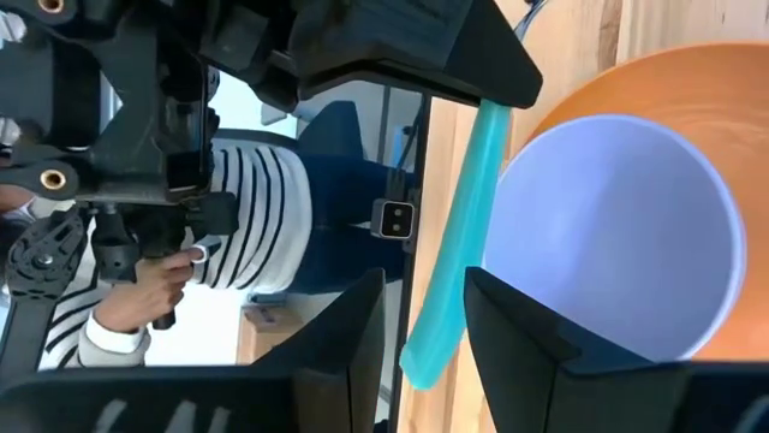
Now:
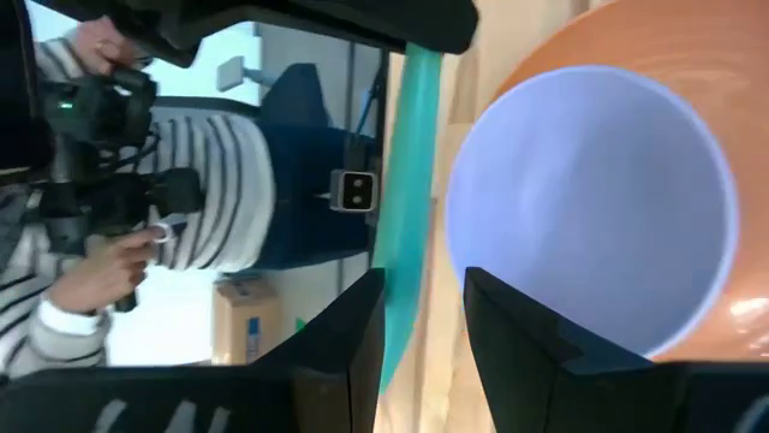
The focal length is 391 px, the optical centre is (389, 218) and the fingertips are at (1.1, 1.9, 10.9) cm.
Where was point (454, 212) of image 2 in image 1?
[490, 236]
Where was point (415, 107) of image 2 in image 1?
[483, 149]
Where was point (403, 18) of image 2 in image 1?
[479, 79]
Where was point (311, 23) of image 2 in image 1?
[408, 83]
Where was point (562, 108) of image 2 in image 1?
[592, 150]
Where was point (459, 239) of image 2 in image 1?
[492, 260]
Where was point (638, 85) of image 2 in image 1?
[659, 134]
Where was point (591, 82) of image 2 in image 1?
[617, 129]
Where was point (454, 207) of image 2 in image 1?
[490, 232]
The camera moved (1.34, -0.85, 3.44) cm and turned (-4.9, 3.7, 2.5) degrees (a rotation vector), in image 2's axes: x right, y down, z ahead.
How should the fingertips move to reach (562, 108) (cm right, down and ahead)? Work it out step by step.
Match in image 1: (592, 150)
Lens distortion: small
Corrected for the turn = (592, 150) rotated by (4.9, -3.7, -2.5) degrees = (561, 109)
Parallax in x = 561 - 562 = -1 px, too small to triangulate
Depth ≈ 21.4 cm
Right of the camera = (x - centre x) * depth / focal length = (562 - 389) * 21.4 / 391 = 9.5 cm
Down from the camera = (y - centre y) * depth / focal length = (108 - 218) * 21.4 / 391 = -6.0 cm
Offset = (right, down, depth) - fingertips = (9.5, -6.0, 21.4) - (1.1, 1.9, 10.9) = (8.4, -7.9, 10.5) cm
Between the fingers? no
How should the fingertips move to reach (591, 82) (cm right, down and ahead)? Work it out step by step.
Match in image 1: (617, 129)
Lens distortion: small
Corrected for the turn = (617, 129) rotated by (4.9, -3.7, -2.5) degrees = (585, 87)
Parallax in x = 585 - 591 = -6 px, too small to triangulate
Depth ≈ 18.6 cm
Right of the camera = (x - centre x) * depth / focal length = (591 - 389) * 18.6 / 391 = 9.6 cm
Down from the camera = (y - centre y) * depth / focal length = (82 - 218) * 18.6 / 391 = -6.5 cm
Offset = (right, down, depth) - fingertips = (9.6, -6.5, 18.6) - (1.1, 1.9, 10.9) = (8.5, -8.4, 7.7) cm
Between the fingers? no
